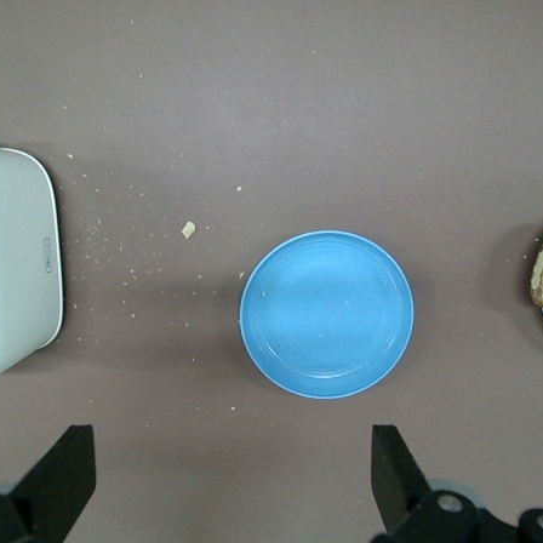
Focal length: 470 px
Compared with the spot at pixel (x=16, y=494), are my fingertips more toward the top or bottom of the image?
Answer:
top
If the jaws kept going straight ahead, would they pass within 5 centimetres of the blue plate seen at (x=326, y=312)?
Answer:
nope
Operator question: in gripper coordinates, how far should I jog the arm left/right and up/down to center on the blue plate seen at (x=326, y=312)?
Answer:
right: 83 millimetres, down: 37 millimetres
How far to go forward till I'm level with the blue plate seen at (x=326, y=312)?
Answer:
389 millimetres
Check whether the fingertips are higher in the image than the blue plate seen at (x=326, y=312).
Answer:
nope
